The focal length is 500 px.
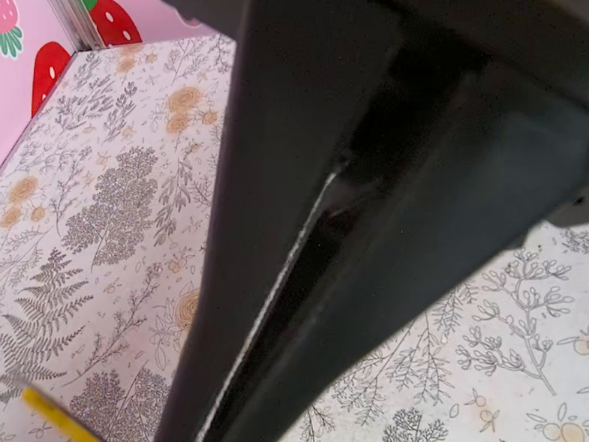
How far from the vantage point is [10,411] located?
1.274 ft

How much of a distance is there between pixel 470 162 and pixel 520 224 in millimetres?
11

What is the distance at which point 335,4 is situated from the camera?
0.231ft

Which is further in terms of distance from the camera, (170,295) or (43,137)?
(43,137)

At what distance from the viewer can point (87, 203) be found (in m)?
0.526

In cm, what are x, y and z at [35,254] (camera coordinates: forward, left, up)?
(49.7, 28.0, -3.3)

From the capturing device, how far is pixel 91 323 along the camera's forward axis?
0.429m

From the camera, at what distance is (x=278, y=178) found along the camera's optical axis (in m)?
0.073

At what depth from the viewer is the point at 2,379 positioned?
0.409m

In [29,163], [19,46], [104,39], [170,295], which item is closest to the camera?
[170,295]

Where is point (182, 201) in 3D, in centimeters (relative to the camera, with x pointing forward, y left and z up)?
(49.8, 11.7, 1.7)

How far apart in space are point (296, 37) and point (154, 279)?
40.4 cm

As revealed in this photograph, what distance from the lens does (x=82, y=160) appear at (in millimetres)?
573

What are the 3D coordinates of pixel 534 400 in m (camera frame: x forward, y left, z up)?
(0.340, -0.142, -0.104)

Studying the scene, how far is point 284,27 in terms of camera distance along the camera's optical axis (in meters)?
0.070

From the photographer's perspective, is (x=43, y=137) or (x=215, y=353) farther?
(x=43, y=137)

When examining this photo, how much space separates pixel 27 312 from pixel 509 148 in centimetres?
48.4

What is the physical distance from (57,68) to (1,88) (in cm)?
11.8

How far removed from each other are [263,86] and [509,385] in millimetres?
329

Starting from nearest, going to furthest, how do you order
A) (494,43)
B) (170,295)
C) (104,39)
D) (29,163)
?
1. (494,43)
2. (170,295)
3. (29,163)
4. (104,39)

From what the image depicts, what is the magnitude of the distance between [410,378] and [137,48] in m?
0.561

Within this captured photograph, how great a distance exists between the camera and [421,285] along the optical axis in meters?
0.077
